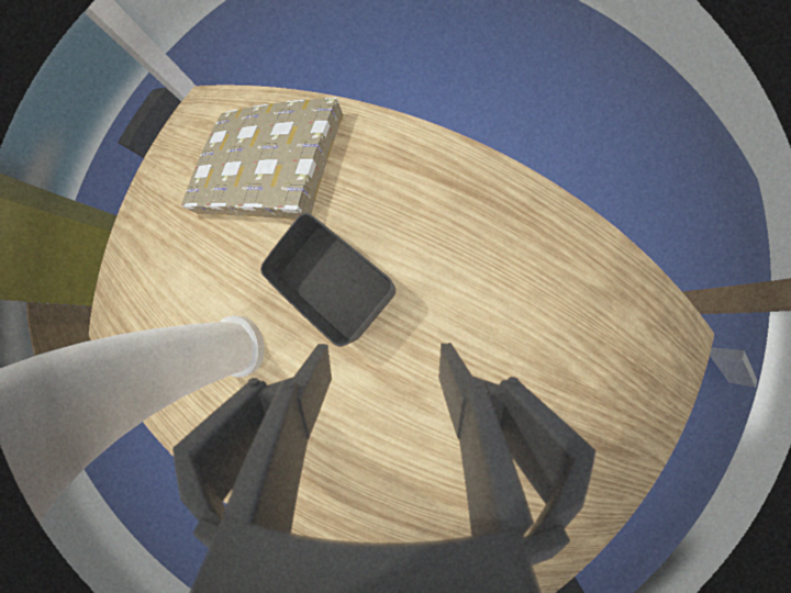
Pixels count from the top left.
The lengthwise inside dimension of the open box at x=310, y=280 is 0.139m.
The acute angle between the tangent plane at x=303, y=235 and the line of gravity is 2 degrees.
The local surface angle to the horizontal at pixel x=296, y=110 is 0 degrees.
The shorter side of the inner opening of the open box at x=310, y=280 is 0.090m.
